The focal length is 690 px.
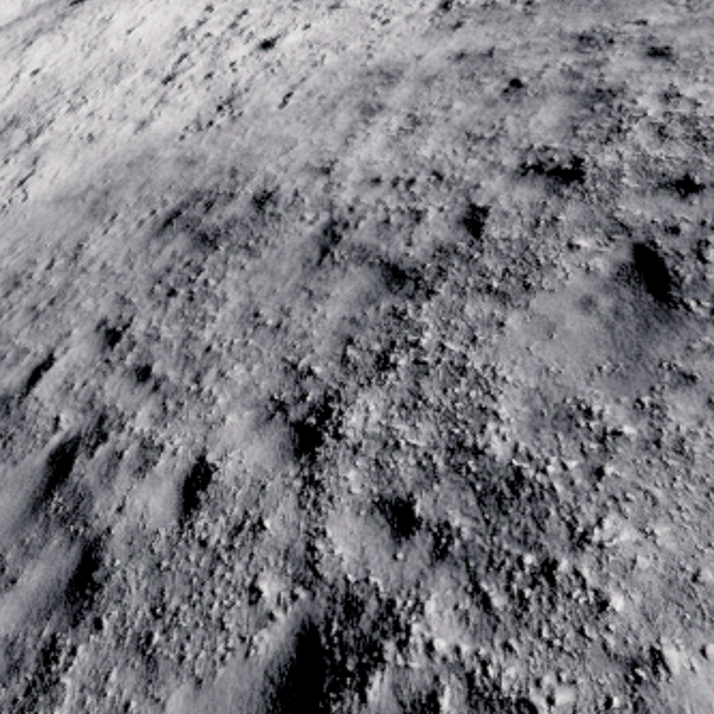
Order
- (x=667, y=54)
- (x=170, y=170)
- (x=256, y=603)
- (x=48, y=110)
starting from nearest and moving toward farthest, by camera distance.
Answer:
(x=256, y=603), (x=667, y=54), (x=170, y=170), (x=48, y=110)

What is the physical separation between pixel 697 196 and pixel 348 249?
3657 mm

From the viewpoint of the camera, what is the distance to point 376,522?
4.82 metres

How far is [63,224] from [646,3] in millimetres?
11229

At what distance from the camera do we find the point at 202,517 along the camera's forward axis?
551 cm

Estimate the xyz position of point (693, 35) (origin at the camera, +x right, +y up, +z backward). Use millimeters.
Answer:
(4424, 4292, -9352)

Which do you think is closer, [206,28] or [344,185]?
[344,185]

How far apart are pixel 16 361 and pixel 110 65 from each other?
17997 mm

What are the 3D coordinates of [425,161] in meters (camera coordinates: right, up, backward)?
(0.89, 2.66, -9.31)

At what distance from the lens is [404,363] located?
19.9 ft

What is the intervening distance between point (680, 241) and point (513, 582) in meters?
3.38

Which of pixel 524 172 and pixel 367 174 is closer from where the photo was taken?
pixel 524 172

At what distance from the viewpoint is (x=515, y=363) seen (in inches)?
217

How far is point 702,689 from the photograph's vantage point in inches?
131

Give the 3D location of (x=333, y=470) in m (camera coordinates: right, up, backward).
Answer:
(-0.21, -0.87, -5.37)

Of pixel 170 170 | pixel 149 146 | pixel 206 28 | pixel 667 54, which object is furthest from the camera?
pixel 206 28

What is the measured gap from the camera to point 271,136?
1300 centimetres

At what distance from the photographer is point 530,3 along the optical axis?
14201mm

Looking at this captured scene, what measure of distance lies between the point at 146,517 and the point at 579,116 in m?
6.89

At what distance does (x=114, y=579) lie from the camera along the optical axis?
537 cm

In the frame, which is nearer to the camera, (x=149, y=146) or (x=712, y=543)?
(x=712, y=543)

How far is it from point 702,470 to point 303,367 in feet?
11.7

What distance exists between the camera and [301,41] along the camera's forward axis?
18838 millimetres
